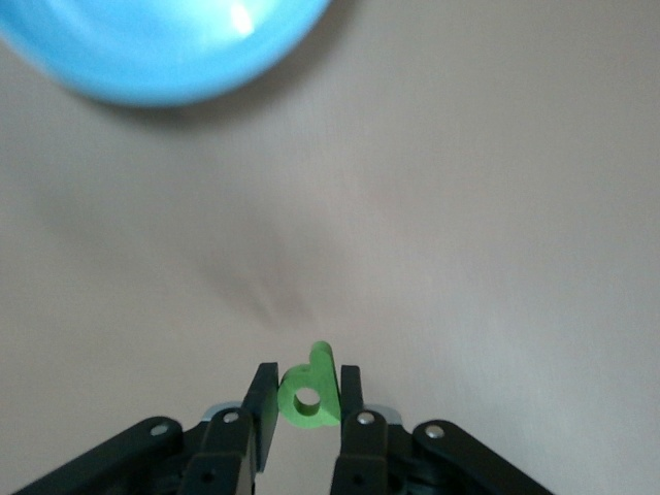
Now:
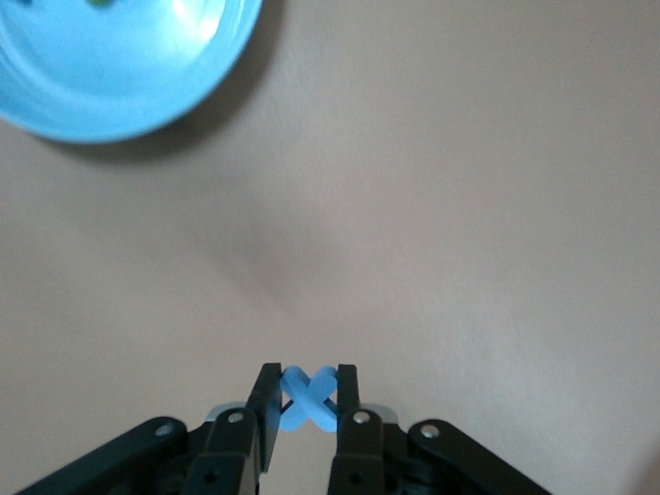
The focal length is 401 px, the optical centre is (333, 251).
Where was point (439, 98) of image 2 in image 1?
[545, 77]
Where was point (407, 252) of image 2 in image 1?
[502, 250]
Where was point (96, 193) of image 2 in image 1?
[150, 177]
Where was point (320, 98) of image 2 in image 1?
[410, 74]
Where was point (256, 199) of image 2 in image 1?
[334, 188]
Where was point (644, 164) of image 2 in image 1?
out of view
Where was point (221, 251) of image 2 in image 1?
[292, 245]
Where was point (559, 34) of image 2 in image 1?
out of view
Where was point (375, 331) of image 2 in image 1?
[463, 337]
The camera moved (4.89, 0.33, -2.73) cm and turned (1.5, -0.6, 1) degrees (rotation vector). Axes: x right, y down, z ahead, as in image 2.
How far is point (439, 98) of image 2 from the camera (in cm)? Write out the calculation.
In image 1: (545, 77)
Lens distortion: small
Corrected for the turn = (545, 77) rotated by (-1.5, 0.6, -1) degrees = (545, 85)
Parallax in x = 545 − 439 = 106 px
Pixels from centre = 545 − 333 = 212 px
Depth = (focal length × move right − pixels from centre × move ahead) / parallax = (401 × 4.89 − 212 × (-2.73)) / 106 = (1960.89 − (-578.76)) / 106 = 2539.65 / 106 = 24.0 cm
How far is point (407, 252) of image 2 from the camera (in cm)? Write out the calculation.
In image 1: (502, 250)
Lens distortion: small
Corrected for the turn = (502, 250) rotated by (-1.5, 0.6, -1) degrees = (507, 258)
Parallax in x = 507 − 407 = 100 px
Pixels from centre = 507 − 333 = 174 px
Depth = (focal length × move right − pixels from centre × move ahead) / parallax = (401 × 4.89 − 174 × (-2.73)) / 100 = (1960.89 − (-475.02)) / 100 = 2435.91 / 100 = 24.4 cm
